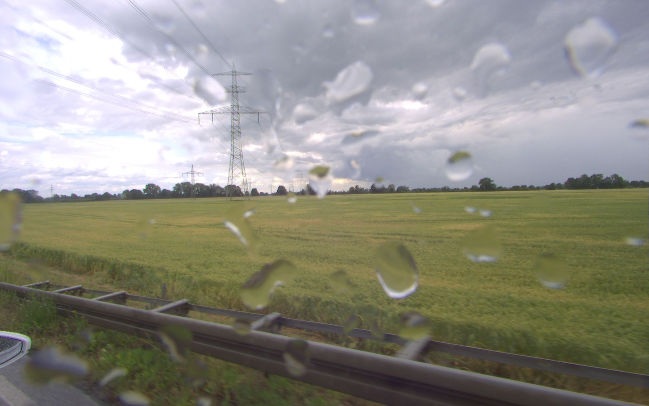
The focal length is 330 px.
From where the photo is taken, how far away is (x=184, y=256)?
43.2ft

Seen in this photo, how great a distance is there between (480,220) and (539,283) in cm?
2238

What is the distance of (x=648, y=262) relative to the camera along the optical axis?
11726 mm

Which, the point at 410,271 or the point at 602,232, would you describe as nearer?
the point at 410,271

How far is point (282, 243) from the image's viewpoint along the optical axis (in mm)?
17220

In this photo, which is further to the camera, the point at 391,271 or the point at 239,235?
the point at 239,235

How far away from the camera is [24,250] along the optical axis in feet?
52.9

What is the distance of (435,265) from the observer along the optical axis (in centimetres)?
1149

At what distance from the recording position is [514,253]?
13.8m

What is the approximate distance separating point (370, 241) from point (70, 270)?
13462 millimetres

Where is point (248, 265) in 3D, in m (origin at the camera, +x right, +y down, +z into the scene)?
(-2.71, 1.90, 11.79)

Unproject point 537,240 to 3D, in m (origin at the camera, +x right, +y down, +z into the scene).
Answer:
(11.04, 1.54, 17.19)

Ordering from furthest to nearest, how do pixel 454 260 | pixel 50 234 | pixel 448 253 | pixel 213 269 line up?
pixel 50 234
pixel 448 253
pixel 454 260
pixel 213 269

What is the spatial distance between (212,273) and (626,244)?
18200 millimetres

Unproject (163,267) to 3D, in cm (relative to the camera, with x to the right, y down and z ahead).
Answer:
(-515, 180, 1061)

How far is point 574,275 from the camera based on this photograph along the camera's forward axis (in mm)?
9636

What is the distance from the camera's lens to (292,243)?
56.0 ft

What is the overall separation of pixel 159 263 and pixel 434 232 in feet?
51.7

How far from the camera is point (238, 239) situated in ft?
62.6

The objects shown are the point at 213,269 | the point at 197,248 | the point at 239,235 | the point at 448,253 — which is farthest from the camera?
the point at 239,235

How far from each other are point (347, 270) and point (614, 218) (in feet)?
104

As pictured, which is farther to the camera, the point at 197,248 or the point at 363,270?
the point at 197,248

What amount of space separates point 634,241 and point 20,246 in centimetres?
3139
